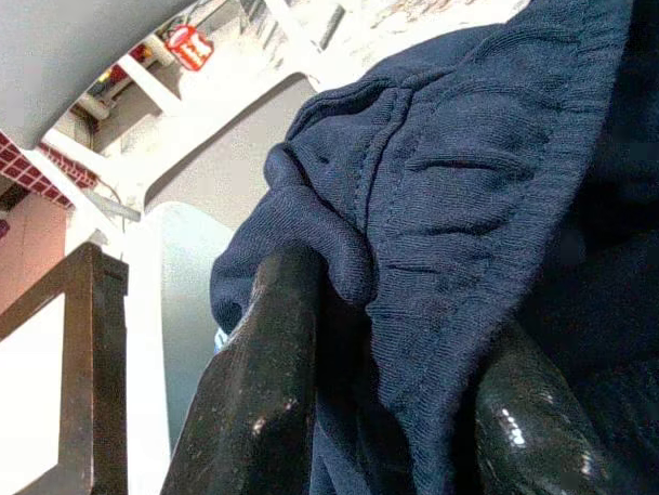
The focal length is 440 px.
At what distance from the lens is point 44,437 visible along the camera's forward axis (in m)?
0.56

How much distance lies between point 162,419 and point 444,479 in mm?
156

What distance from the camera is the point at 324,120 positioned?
115mm

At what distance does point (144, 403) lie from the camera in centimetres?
19.7

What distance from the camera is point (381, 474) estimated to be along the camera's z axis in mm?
78

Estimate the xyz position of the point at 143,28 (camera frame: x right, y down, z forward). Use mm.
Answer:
(-243, -286, 573)

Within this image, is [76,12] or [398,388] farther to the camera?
[76,12]

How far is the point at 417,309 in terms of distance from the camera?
72 millimetres

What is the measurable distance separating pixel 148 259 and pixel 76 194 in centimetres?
48.6

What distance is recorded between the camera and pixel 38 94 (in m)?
0.60

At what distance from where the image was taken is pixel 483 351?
0.06m

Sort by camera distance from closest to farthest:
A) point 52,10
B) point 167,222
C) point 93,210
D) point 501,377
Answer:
point 501,377 → point 167,222 → point 52,10 → point 93,210

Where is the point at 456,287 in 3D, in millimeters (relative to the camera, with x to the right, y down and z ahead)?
(20, 6, 70)

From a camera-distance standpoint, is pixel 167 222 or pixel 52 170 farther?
pixel 52 170

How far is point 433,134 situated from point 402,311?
3.6cm

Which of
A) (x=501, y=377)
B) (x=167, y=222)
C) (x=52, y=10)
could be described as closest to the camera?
(x=501, y=377)

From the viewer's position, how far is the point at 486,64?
8.8cm

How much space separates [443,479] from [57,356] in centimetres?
69.8

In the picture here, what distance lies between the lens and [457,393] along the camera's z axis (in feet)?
0.21

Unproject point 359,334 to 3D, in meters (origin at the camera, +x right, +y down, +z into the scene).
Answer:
(0.006, 0.016, 0.082)

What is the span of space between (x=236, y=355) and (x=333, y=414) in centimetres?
3.1

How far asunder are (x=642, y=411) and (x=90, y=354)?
64.0 centimetres

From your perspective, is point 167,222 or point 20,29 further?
point 20,29
